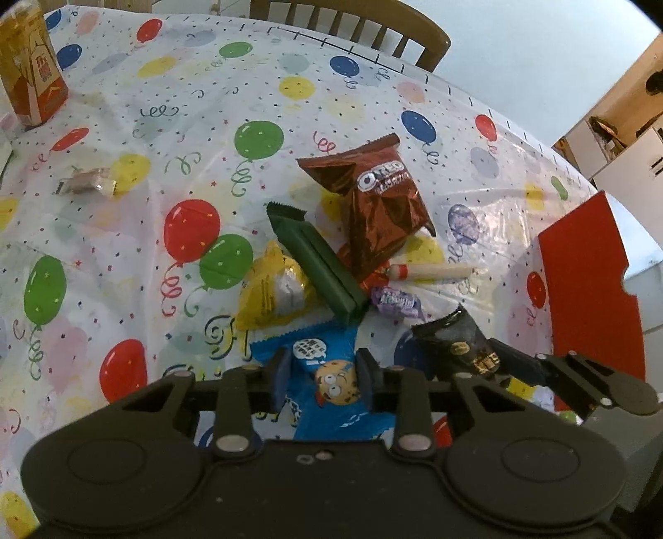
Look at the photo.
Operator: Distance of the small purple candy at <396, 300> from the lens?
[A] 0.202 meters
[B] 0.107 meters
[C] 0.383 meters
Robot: A
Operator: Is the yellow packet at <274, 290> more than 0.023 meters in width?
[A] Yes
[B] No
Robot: A
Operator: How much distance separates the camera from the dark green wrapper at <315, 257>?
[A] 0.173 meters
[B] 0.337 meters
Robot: A
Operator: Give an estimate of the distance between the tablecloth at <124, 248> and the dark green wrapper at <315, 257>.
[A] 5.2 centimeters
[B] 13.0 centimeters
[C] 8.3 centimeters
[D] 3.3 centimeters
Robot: B
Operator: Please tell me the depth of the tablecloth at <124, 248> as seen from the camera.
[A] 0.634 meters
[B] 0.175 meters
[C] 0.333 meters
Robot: B
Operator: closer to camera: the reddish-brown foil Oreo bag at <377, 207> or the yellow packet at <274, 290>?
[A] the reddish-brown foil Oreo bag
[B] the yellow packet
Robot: B
